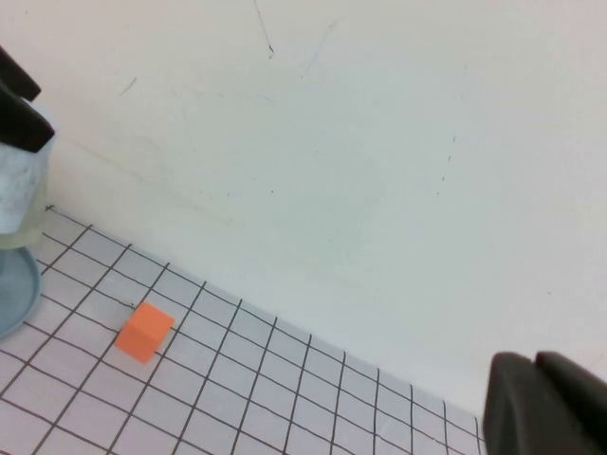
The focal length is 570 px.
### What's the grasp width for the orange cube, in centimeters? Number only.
3.2

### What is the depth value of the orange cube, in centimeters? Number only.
45.2

